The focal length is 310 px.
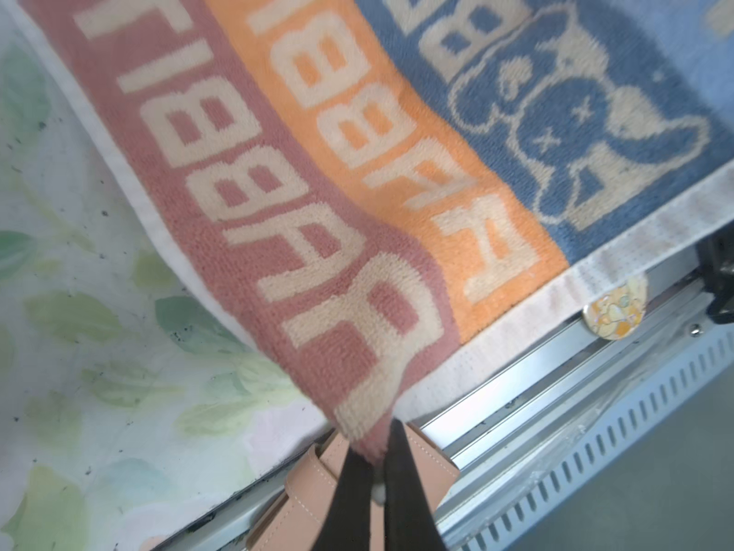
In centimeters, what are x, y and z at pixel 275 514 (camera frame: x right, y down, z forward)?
(-4.7, 11.6, 16.6)

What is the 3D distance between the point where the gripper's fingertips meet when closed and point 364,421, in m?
0.016

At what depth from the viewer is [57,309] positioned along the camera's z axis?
0.482 feet

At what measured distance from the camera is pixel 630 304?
0.693 ft

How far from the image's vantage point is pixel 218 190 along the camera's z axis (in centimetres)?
13.1

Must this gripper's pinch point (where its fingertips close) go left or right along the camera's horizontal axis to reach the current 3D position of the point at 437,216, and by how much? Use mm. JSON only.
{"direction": "right", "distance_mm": 24}

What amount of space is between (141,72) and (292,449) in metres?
0.186

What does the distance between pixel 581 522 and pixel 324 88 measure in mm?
321

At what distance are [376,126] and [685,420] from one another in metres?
0.320

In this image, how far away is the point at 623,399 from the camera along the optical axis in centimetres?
22.5

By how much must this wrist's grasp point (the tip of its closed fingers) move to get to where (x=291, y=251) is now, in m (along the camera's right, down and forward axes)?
(-0.031, -0.056, 0.020)

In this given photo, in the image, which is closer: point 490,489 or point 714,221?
point 714,221

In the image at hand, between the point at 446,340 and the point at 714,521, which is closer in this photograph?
the point at 446,340

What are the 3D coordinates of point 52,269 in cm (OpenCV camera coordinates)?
(-14.1, -0.3, 14.5)

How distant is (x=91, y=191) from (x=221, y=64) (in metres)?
0.079

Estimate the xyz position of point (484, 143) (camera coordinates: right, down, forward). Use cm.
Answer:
(5.2, -5.4, 13.2)

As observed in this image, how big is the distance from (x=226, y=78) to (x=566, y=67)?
0.145 meters

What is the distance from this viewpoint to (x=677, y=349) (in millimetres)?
231

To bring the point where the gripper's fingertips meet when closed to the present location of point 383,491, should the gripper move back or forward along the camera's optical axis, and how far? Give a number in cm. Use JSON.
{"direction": "back", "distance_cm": 1.8}

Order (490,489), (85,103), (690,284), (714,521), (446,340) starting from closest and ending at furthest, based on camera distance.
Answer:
(446,340), (85,103), (490,489), (690,284), (714,521)

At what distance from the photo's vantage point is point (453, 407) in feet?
0.647

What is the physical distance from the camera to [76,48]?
132mm

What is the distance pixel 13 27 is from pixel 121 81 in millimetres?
47

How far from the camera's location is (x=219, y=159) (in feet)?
0.442

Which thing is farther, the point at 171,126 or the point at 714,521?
the point at 714,521

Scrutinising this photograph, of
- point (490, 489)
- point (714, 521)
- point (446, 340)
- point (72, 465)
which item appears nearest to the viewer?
point (446, 340)

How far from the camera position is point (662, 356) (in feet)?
0.749
